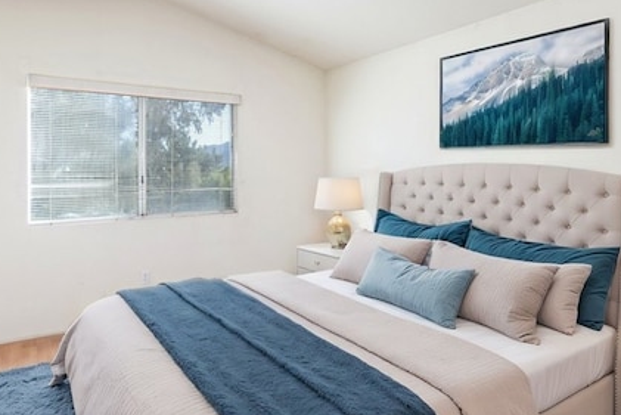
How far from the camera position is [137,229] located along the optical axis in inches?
149

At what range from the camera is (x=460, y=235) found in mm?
3075

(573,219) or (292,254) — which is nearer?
(573,219)

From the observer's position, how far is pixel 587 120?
263 centimetres

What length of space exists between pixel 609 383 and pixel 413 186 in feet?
5.74

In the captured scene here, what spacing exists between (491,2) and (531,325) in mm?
2003

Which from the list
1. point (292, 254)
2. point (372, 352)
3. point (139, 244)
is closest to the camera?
point (372, 352)

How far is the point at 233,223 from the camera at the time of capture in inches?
168

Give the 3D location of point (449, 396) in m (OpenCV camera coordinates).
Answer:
(0.48, 0.65, 1.66)

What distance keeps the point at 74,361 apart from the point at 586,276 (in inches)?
104

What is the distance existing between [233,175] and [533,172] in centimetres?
255

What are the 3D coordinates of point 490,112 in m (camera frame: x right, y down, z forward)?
(1.24, -0.66, 3.13)

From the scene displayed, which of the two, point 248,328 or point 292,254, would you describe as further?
point 292,254

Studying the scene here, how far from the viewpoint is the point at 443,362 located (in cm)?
185

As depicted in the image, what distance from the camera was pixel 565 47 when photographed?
269cm

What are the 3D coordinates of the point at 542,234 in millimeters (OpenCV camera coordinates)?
(1380, 148, 2787)

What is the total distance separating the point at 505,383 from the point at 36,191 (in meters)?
3.37

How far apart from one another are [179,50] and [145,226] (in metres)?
1.59

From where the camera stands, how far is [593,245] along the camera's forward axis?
257cm

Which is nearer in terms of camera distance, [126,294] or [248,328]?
[248,328]

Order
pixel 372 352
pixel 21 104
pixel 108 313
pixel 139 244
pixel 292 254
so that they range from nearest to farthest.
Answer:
pixel 372 352 < pixel 108 313 < pixel 21 104 < pixel 139 244 < pixel 292 254

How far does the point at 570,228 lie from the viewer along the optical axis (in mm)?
2669

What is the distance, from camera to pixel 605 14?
2.51 meters
